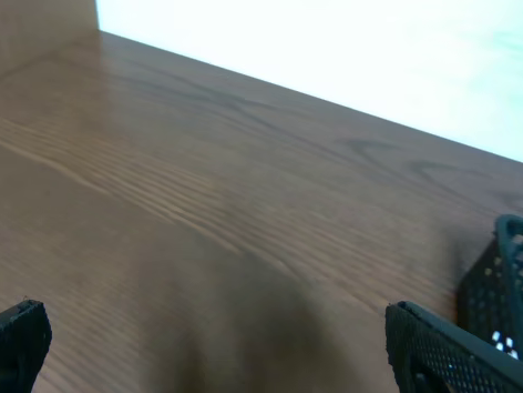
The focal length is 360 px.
How far off is the black basket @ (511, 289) from the hand's fingertips? I need it in centimetres. Return JSON.
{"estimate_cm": 28}
